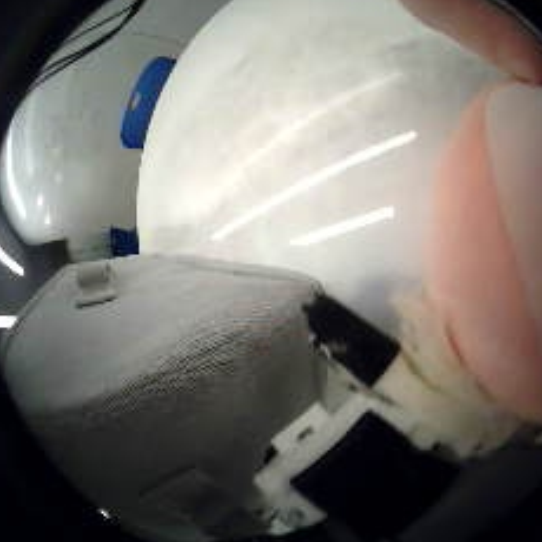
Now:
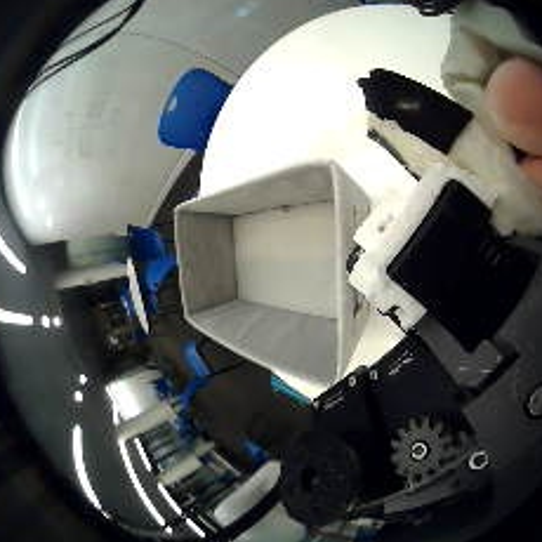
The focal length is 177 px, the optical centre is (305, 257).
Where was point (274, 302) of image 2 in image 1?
hidden
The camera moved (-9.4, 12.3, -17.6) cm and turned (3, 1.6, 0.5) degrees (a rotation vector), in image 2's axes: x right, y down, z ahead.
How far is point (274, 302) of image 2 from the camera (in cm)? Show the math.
Match in image 1: hidden, so can't triangulate
Depth ≈ 38.4 cm
